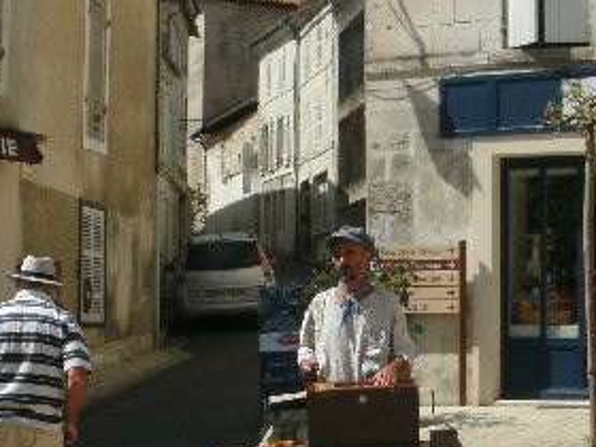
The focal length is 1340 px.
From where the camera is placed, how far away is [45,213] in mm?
16811

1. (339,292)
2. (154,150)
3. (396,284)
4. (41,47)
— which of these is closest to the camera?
(339,292)

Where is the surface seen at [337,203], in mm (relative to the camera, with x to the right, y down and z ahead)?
(966, -493, 33370)

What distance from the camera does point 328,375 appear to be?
6.84m

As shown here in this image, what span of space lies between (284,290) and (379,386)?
6.80 m

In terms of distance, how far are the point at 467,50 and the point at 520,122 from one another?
3.29 feet

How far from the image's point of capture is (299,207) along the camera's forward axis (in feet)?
128

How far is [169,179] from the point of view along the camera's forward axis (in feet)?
90.7

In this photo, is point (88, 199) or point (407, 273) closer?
point (407, 273)

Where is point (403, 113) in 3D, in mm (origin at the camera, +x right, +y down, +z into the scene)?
(1161, -1209, 15060)

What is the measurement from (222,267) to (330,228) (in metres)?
9.06

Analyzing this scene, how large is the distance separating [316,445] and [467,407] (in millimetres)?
8541

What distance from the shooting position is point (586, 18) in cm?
1454

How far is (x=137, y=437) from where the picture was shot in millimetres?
13436

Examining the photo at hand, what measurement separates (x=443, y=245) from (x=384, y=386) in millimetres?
8533

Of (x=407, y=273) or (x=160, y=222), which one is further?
(x=160, y=222)

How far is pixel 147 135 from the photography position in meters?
21.9

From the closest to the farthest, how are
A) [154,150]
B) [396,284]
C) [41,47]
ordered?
1. [396,284]
2. [41,47]
3. [154,150]

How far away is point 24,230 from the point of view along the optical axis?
631 inches

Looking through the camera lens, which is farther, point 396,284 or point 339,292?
point 396,284

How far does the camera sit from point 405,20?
49.6ft

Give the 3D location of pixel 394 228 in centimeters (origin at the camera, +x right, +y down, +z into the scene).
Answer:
(107, 6, 1492)

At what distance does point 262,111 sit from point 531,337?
99.1 feet
